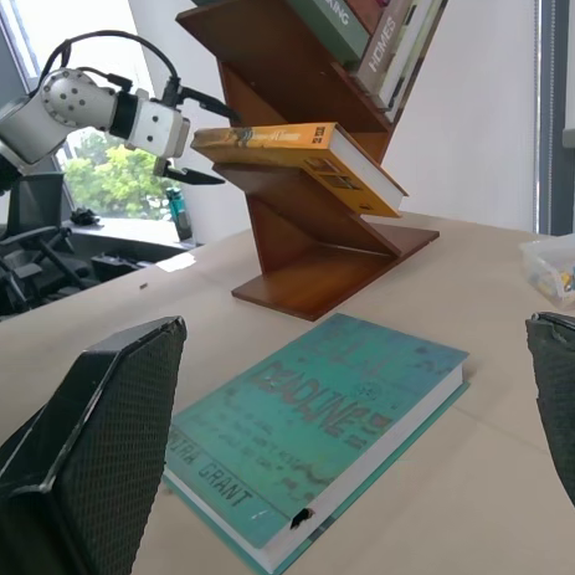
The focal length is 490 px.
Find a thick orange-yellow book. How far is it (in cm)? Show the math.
Location: (292, 150)
Endpoints: (229, 128), (398, 186)
Apparent size = √((398 − 229)² + (186 − 128)²) = 179 px
Actual size ≈ 19.0 cm
Distance from the camera = focal length × actual size ÷ apparent size = 490 × 19.0 ÷ 179 = 52.0 cm
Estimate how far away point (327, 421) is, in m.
0.374
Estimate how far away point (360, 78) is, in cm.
53.6
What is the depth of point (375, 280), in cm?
64.3
